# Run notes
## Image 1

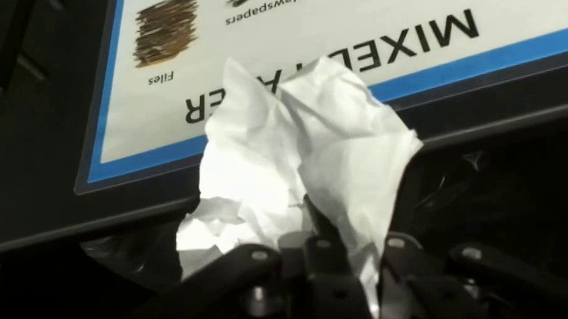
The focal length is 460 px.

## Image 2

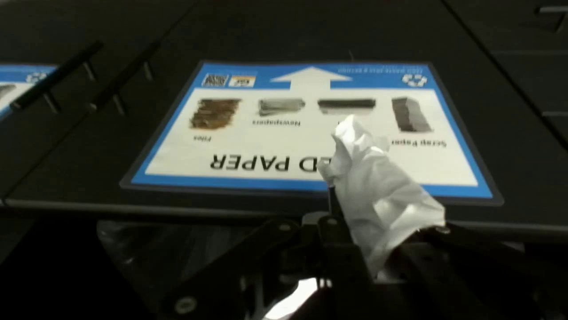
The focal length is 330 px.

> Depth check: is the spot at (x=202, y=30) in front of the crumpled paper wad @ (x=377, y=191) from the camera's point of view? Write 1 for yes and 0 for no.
0
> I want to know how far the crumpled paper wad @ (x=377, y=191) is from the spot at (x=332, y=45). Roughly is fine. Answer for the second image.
39 cm
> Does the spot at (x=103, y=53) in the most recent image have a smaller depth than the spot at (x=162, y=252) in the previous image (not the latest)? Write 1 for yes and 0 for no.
0
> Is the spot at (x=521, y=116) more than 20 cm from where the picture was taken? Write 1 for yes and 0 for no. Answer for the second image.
1
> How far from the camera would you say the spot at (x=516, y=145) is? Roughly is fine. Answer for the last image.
29 cm
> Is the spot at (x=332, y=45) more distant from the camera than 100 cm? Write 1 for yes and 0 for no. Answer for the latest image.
0
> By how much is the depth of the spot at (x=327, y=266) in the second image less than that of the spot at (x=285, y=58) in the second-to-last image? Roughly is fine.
16 cm
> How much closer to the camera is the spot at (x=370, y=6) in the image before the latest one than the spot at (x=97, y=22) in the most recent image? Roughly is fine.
34 cm
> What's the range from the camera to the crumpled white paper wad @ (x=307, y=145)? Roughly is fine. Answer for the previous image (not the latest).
16 cm
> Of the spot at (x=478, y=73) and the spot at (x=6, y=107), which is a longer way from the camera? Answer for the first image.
the spot at (x=6, y=107)
